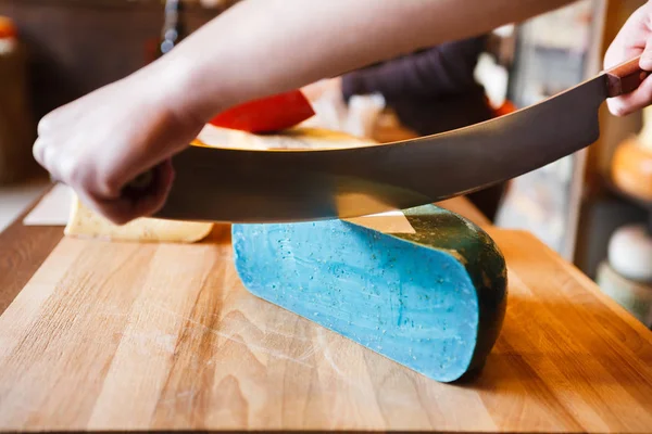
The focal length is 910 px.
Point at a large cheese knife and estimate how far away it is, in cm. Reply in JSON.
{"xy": [389, 162], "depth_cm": 65.9}
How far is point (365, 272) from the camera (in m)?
0.69
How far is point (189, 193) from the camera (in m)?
0.62
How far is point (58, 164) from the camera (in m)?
0.55
